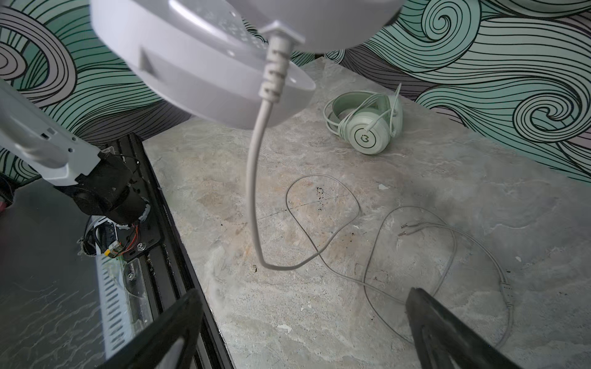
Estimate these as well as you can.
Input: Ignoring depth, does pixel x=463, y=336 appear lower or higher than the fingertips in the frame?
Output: Pixel x=463, y=336 is lower in the frame.
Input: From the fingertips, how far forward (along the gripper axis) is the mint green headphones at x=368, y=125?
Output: Around 0.396 metres forward.
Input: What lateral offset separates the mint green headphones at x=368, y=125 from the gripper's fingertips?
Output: Roughly 0.146 metres to the right for the mint green headphones at x=368, y=125.
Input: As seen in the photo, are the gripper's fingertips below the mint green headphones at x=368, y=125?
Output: Yes.
